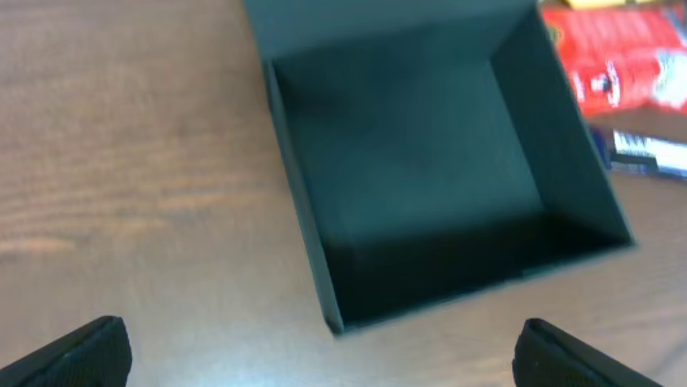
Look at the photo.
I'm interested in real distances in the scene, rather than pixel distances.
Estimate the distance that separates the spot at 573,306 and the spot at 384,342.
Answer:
About 15.4 cm.
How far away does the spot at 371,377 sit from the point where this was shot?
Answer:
Its depth is about 31.6 cm.
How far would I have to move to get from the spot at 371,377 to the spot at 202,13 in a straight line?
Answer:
Best guess: 33.1 cm.
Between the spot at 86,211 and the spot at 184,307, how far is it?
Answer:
Around 10.8 cm.
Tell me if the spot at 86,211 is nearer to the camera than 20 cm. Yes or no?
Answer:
no
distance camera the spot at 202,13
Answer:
Its depth is about 35.9 cm.
